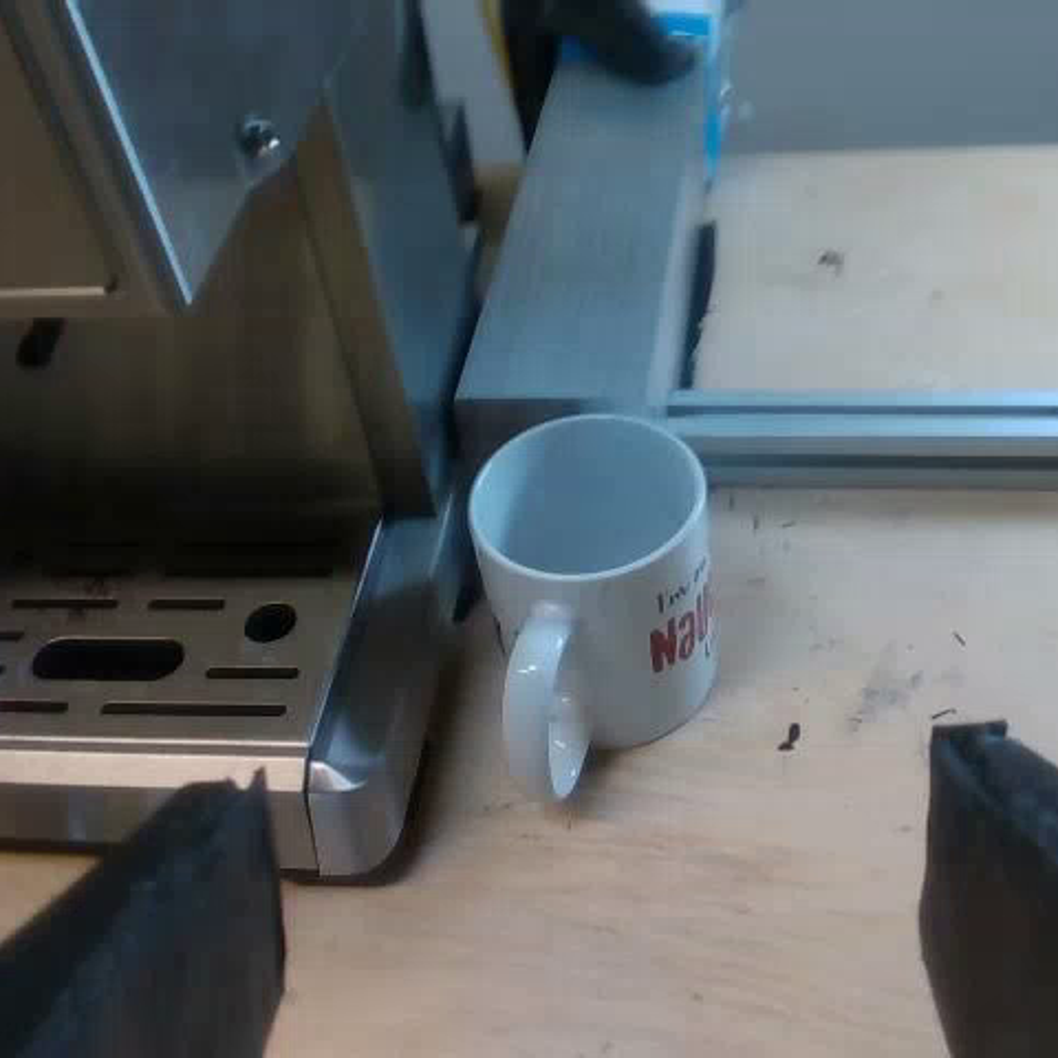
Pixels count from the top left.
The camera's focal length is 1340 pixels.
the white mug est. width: 7 cm
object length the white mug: 12 cm
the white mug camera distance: 43 cm
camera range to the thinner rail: 55 cm
